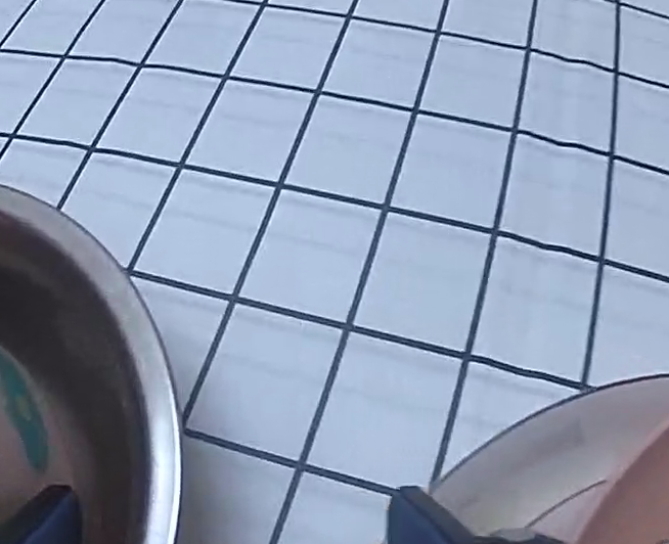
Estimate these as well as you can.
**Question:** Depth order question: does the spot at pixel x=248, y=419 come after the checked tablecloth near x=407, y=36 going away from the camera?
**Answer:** no

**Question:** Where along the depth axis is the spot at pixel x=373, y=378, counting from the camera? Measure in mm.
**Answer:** About 225 millimeters.

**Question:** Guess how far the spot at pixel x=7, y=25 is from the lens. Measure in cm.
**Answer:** Close to 31.8 centimeters.

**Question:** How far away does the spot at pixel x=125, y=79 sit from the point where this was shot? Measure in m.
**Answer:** Estimated at 0.294 meters.

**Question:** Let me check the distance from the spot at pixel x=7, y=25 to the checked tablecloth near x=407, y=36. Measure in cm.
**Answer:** Somewhere around 18.2 centimeters.

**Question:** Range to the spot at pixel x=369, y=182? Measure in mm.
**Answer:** 262 millimeters or so.

